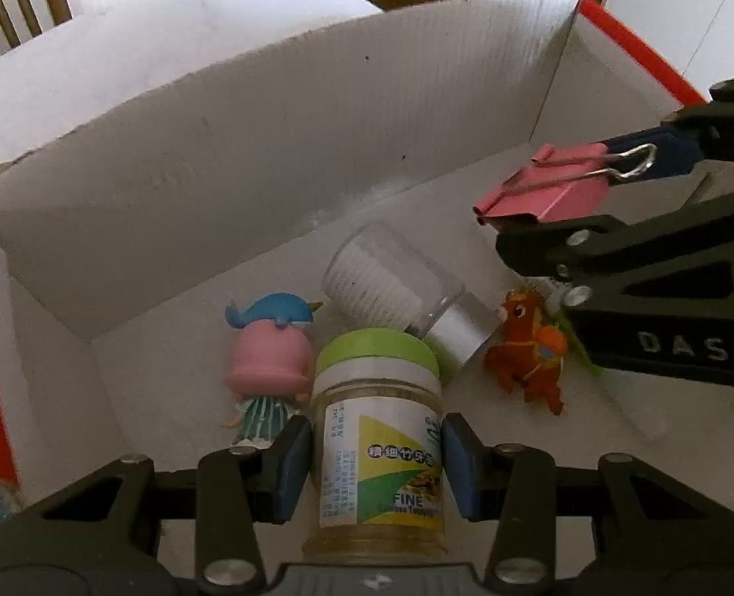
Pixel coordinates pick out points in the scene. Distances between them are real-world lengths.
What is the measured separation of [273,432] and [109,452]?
0.070 meters

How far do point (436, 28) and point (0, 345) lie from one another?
0.203 m

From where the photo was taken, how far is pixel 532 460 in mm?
94

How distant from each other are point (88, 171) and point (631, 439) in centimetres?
25.7

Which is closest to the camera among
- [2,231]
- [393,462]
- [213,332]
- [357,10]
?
[393,462]

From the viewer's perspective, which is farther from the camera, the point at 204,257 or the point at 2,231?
the point at 204,257

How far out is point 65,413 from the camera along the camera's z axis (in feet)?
0.502

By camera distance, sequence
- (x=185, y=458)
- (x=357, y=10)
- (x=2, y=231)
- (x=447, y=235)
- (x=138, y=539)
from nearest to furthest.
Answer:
(x=138, y=539), (x=2, y=231), (x=185, y=458), (x=447, y=235), (x=357, y=10)

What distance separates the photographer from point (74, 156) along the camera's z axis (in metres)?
0.145

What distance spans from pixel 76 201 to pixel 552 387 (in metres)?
0.208

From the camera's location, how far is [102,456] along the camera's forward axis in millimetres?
166

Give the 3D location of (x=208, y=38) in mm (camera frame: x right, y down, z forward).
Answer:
(-125, -204, 337)

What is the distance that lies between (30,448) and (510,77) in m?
0.262

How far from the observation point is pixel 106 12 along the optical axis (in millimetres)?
360

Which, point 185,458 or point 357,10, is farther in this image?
point 357,10

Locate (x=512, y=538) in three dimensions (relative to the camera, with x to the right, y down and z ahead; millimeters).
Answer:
(22, 37, 67)

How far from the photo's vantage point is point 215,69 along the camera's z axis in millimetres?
154

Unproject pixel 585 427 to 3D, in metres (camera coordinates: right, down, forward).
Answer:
(0.101, 0.060, 0.208)

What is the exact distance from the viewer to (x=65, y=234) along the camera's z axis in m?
0.166

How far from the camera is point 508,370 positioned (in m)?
0.209

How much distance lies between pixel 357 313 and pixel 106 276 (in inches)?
4.41

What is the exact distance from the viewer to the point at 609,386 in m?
0.212

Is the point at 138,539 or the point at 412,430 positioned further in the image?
the point at 412,430
